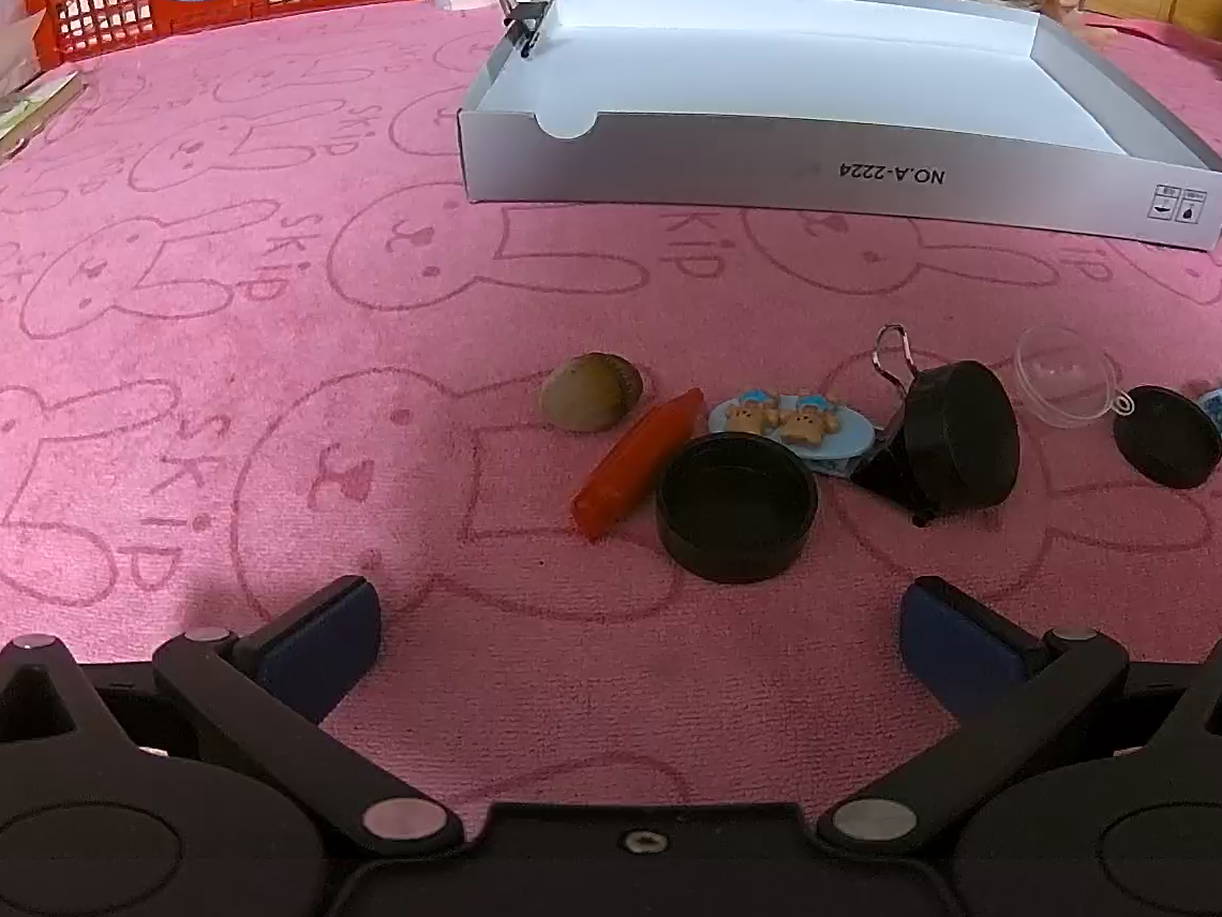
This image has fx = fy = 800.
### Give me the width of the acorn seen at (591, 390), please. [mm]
25mm

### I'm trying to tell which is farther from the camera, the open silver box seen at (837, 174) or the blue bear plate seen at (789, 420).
the open silver box

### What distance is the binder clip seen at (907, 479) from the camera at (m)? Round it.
0.17m

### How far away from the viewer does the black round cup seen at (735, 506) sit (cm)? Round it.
17cm

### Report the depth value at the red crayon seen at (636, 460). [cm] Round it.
18cm

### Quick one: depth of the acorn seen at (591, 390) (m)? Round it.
0.19m

